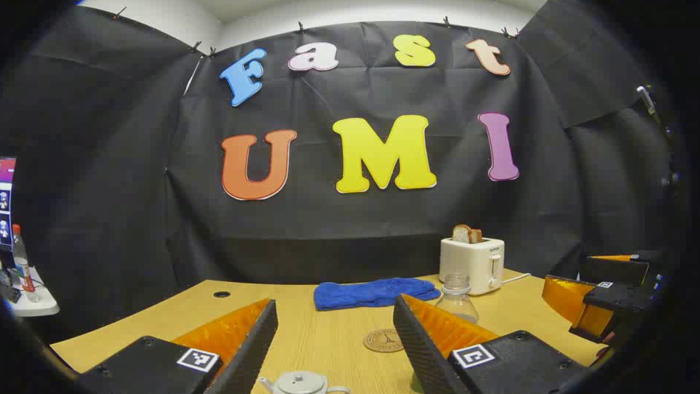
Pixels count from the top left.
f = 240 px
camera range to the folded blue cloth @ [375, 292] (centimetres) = 55.5
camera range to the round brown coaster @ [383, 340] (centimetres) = 34.3
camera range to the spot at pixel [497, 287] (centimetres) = 48.1
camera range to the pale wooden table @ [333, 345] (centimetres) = 33.5
